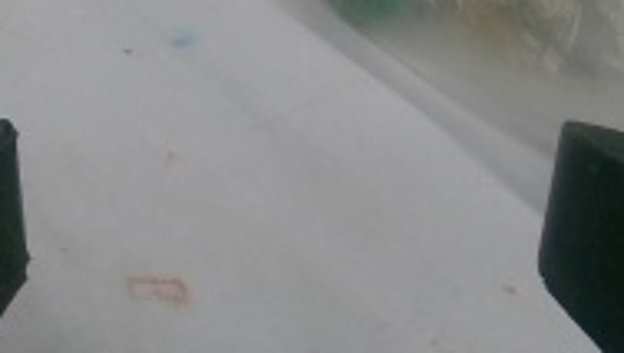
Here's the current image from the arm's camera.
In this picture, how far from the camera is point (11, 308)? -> 0.150 m
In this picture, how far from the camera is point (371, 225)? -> 0.209 m
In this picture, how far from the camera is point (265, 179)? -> 0.207 m
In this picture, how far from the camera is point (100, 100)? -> 0.207 m
